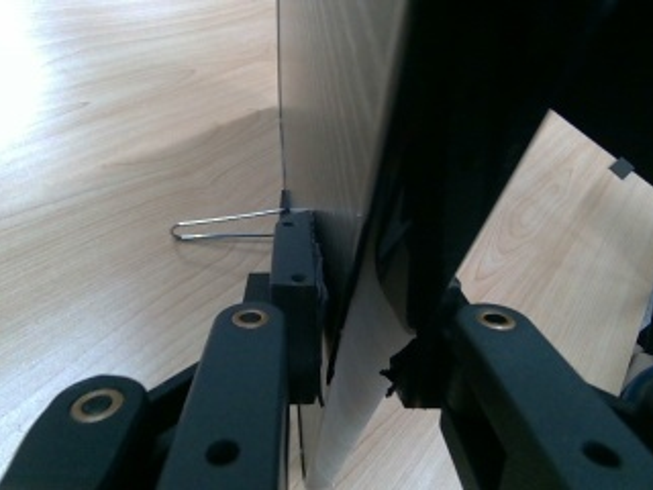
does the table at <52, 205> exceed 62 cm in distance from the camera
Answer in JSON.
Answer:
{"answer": false}
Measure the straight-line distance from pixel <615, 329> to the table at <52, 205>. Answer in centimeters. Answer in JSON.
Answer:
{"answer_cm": 43.2}
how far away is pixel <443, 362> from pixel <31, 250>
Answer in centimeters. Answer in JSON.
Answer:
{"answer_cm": 23.9}
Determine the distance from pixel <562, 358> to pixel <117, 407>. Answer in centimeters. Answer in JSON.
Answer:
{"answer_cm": 6.4}
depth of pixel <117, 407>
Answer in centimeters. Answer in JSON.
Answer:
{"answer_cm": 5.8}
